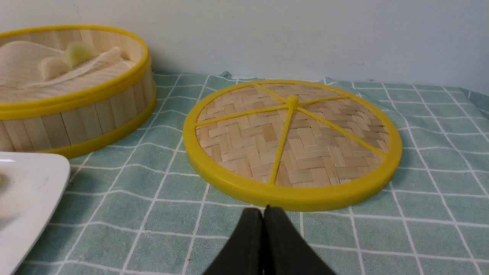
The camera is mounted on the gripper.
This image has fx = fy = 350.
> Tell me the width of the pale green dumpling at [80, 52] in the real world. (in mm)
I'd put it at 48 mm.
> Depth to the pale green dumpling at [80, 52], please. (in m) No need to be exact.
The camera is 0.54 m from the pale green dumpling at [80, 52].
